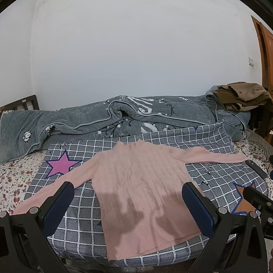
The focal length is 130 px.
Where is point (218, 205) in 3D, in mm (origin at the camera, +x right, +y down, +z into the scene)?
(260, 206, 301)

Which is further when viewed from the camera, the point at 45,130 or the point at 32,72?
the point at 32,72

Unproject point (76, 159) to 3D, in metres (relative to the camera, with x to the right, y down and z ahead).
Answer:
(-0.273, 0.102, 0.541)

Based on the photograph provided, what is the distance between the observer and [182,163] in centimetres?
50.0

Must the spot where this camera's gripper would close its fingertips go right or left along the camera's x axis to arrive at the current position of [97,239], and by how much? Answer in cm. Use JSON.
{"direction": "left", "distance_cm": 9.0}

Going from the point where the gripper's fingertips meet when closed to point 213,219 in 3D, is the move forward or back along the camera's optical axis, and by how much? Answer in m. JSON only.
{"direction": "back", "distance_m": 0.069}

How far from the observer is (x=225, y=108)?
669 millimetres

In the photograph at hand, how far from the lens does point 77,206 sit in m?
0.322

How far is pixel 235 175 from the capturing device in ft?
1.275

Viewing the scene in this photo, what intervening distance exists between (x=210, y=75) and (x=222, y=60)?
0.234 metres

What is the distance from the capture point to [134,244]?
0.777 ft

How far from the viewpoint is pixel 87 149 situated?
23.68 inches

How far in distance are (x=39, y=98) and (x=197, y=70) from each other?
58.30 inches

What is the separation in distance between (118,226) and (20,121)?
2.792ft

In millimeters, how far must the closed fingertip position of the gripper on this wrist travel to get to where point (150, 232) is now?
244

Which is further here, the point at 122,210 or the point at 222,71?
the point at 222,71

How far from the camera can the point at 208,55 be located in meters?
0.849

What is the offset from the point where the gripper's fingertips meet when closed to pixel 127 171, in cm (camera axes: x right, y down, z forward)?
(-2.4, 8.5, 33.7)

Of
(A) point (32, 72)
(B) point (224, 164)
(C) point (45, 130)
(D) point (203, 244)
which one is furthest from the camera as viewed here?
(A) point (32, 72)

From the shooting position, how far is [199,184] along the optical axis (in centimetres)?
39.0

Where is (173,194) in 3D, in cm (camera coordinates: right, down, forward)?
(11.4, 17.4, 35.1)

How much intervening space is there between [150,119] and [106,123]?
245 mm

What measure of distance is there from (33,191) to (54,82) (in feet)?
3.217

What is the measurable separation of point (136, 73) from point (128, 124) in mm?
508

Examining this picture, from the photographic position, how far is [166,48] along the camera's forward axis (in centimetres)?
85.3

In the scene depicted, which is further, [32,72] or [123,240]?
[32,72]

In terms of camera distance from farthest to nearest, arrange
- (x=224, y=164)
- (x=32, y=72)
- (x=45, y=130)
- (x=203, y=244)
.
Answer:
(x=32, y=72) > (x=45, y=130) > (x=224, y=164) > (x=203, y=244)
